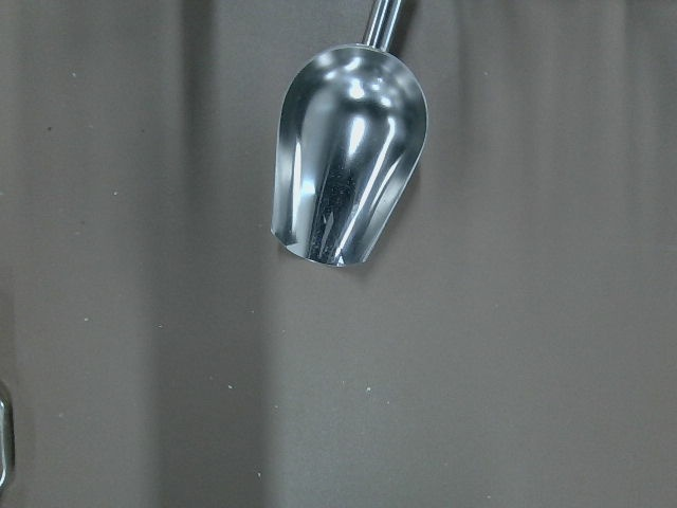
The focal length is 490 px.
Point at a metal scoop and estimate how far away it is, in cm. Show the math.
Pixel: (344, 159)
Opposite edges: (339, 265), (360, 43)
Size in the image = sqrt((360 - 339)^2 + (265 - 43)^2) = 223 px
Actual size: about 14.7 cm
Distance from the camera = focal length * actual size / size in the image = 490 * 14.7 / 223 = 32.3 cm
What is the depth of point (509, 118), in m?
0.359
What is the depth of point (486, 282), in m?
0.362
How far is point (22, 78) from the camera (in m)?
0.360
